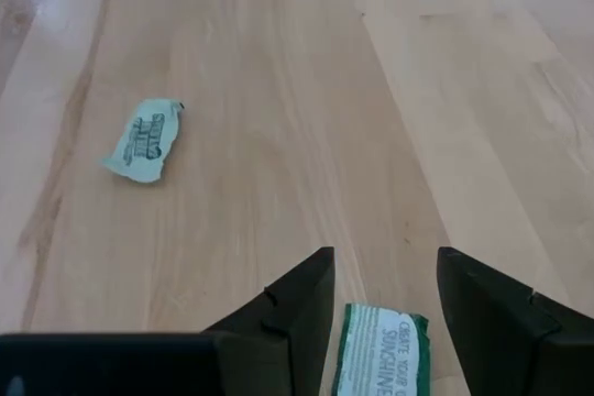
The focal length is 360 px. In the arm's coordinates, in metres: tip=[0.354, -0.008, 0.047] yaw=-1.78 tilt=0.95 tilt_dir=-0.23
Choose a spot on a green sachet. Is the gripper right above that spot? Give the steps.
Green sachet: pixel (381, 347)
Going straight down, the gripper lands at: (371, 312)
Gap right in the picture: about 0.004 m
Gap up in the picture: about -0.013 m
Picture right, in the arm's axes = (cos(yaw), sin(yaw)) = (cos(-1.78), sin(-1.78)) = (-0.208, -0.978)
Picture up, in the arm's axes = (-sin(yaw), cos(yaw)) = (0.978, -0.208)
Move = gap right * picture right + gap up * picture up = 0.004 * (-0.208, -0.978) + (-0.013) * (0.978, -0.208) = (-0.014, -0.001) m
New position = tip + move = (0.354, -0.008) + (-0.014, -0.001) = (0.340, -0.009) m
Distance to move = sqrt((-0.014)^2 + (-0.001)^2) = 0.014 m
Lined up (within 0.02 m)? 0.014 < 0.02, so yes
